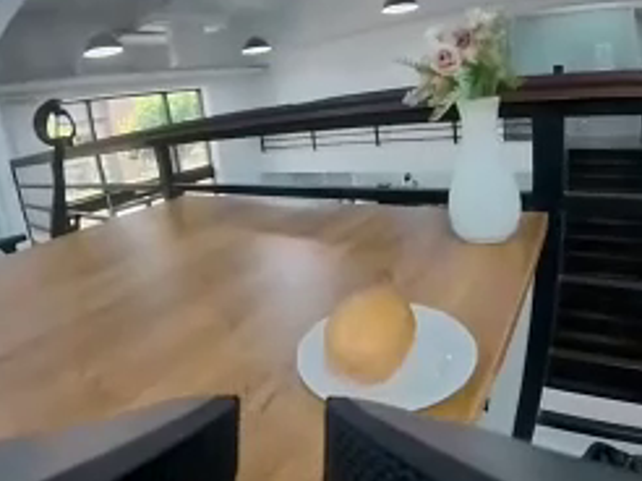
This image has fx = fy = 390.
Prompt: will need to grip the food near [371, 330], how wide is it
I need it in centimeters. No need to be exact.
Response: 8 cm, roughly.

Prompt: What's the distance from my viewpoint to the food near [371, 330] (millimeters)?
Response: I'd say 293 mm.

